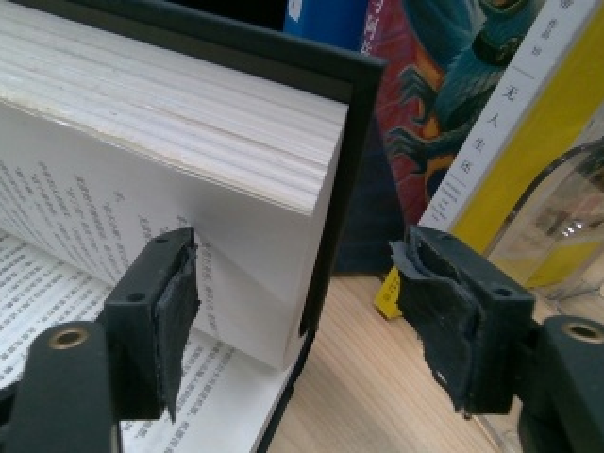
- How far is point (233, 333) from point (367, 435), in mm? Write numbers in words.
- eighty-four millimetres
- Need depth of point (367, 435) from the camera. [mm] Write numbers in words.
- one hundred eighty-eight millimetres
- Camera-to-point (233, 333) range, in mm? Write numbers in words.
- one hundred fifty-six millimetres
